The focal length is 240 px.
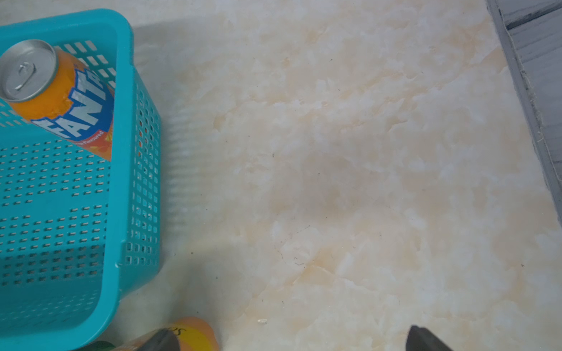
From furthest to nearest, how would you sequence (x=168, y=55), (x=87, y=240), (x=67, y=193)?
(x=168, y=55)
(x=67, y=193)
(x=87, y=240)

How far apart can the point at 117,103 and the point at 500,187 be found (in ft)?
1.213

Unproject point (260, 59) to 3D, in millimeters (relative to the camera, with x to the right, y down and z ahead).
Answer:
(-25, -138, 326)

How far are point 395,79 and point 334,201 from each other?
0.159m

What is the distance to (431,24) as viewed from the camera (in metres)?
0.306

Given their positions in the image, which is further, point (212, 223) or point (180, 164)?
point (180, 164)

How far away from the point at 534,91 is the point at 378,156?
0.191 meters

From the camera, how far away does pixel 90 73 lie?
0.234 meters

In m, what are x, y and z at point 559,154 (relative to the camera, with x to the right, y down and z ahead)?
(0.299, -0.021, 0.245)

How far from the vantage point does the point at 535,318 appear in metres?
0.206

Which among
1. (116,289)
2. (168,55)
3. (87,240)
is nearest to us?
(116,289)

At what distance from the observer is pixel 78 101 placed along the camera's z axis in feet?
0.716

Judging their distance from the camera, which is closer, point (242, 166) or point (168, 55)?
point (242, 166)

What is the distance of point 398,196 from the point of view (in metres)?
0.254

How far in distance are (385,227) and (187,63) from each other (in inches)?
12.44

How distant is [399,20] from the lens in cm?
31.4

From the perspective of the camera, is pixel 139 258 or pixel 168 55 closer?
pixel 139 258

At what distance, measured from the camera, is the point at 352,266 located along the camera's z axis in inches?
9.49

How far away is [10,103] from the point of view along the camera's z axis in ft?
0.671

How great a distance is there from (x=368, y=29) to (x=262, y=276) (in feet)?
1.018

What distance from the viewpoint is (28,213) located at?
0.309 metres

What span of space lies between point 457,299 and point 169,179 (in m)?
0.333

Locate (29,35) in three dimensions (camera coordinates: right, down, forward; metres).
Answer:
(-0.232, -0.120, 0.247)
